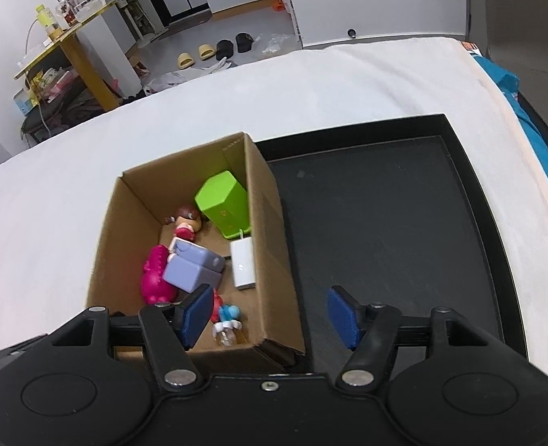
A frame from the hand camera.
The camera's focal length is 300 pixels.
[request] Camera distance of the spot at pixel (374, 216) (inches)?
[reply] Maybe 12.1 inches.
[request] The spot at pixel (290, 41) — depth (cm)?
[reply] Roughly 129.4 centimetres from the viewpoint.
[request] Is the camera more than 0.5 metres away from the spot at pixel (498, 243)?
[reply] No
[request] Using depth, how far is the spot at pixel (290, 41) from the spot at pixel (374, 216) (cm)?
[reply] Approximately 132.5 centimetres.
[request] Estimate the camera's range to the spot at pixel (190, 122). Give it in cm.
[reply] 50.9 centimetres, roughly.
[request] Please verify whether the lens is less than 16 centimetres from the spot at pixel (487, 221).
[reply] No
